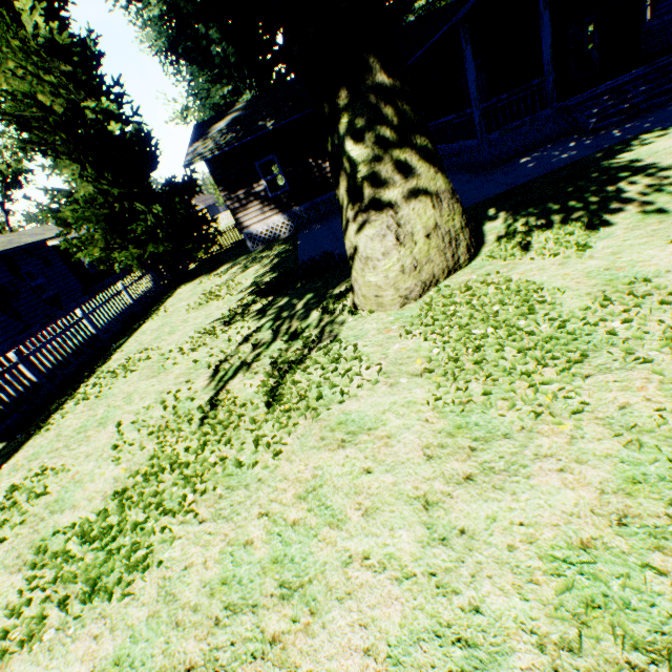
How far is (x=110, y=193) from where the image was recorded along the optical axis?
13.9 m

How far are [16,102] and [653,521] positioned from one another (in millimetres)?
20060

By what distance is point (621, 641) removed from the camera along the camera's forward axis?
1709 millimetres

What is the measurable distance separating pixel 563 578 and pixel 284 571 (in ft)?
6.36

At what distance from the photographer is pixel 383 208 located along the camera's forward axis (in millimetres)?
5508

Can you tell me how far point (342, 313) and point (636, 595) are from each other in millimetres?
5194

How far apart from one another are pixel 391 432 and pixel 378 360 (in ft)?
4.40

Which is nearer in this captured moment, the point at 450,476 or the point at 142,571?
the point at 450,476

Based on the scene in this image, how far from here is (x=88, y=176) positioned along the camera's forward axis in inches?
512

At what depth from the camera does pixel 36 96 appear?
11.9 metres

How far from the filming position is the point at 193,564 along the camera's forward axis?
9.99 ft

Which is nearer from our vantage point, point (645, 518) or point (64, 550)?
point (645, 518)

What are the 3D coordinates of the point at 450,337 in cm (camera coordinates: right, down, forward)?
(151, 2, 440)

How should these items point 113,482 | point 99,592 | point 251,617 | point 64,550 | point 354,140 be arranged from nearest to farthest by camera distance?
point 251,617, point 99,592, point 64,550, point 113,482, point 354,140

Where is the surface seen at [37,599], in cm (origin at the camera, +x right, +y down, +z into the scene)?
(-303, 266, 340)

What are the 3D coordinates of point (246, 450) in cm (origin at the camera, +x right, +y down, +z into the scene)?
(-110, 140, 410)

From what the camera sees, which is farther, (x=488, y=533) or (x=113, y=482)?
(x=113, y=482)

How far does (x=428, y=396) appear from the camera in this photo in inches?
145

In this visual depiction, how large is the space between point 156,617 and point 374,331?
4.12m

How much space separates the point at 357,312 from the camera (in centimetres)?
611

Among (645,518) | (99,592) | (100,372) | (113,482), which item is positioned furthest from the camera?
(100,372)

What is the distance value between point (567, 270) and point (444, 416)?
10.1 feet

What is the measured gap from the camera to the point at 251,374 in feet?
18.9
